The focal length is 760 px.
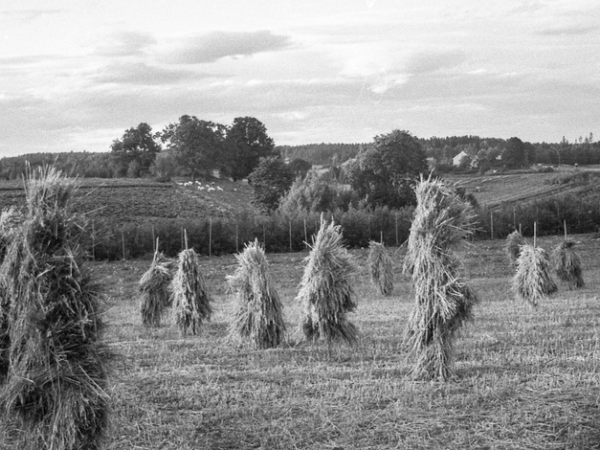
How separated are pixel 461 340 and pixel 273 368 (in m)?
4.87

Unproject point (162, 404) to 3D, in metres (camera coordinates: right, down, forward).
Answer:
(-2.19, 2.85, 12.22)

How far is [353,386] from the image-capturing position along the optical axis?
42.5ft

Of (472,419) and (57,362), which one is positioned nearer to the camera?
(57,362)

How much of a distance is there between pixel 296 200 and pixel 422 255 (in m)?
50.8

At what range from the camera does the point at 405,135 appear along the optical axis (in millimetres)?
68437

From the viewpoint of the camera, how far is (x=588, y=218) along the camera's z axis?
57642 millimetres

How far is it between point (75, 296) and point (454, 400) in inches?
246

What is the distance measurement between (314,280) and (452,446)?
7.76 meters

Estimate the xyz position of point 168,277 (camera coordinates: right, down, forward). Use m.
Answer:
(-3.84, 1.53, 22.47)

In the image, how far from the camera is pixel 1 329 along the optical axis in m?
9.97

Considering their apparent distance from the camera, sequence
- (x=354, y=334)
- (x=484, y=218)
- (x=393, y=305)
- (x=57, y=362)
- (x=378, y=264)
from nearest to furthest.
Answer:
(x=57, y=362)
(x=354, y=334)
(x=393, y=305)
(x=378, y=264)
(x=484, y=218)

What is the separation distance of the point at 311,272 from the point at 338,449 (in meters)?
7.83

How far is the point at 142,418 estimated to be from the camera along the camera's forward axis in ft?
37.0

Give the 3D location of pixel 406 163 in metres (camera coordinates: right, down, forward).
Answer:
(9.27, -5.38, 66.53)

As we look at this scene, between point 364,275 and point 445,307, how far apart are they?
26729 millimetres

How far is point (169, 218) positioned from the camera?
58.9 meters

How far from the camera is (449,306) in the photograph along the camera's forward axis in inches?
511

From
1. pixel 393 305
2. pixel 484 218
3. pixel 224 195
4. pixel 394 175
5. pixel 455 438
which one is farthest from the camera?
pixel 224 195

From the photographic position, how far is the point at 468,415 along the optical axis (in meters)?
10.9

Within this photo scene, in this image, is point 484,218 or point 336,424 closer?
point 336,424

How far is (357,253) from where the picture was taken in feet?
159

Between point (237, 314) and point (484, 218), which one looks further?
point (484, 218)
